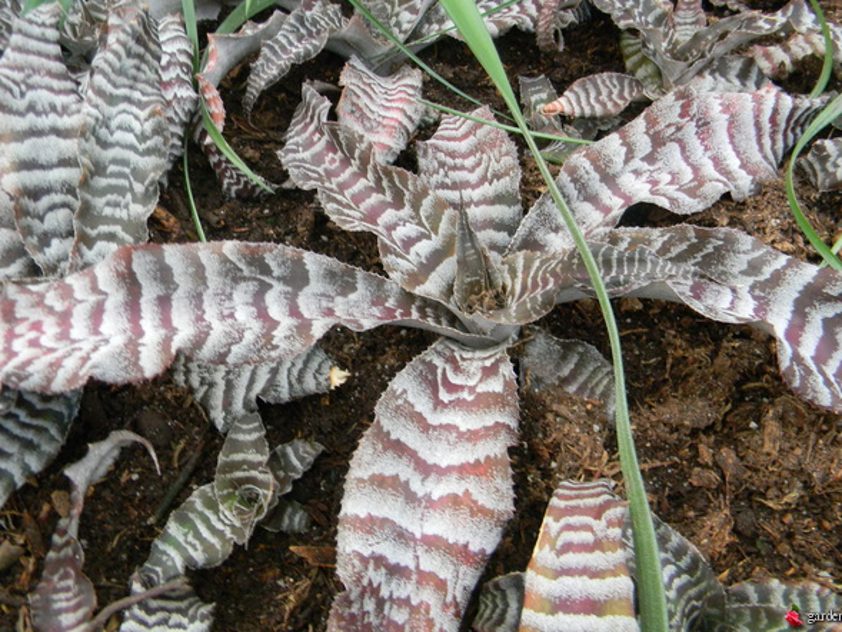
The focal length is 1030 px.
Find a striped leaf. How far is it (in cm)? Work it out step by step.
Position in the image: (671, 162)
Edges: (516, 233), (819, 102)
Apparent size = √((819 − 516)² + (233 − 102)²) = 330 px
Real size ≈ 15.0 cm
Depth = focal length × real size ÷ apparent size = 1030 × 15.0 ÷ 330 = 46.8 cm
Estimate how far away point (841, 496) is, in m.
0.429
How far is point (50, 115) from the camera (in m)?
0.441
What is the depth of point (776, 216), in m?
0.491
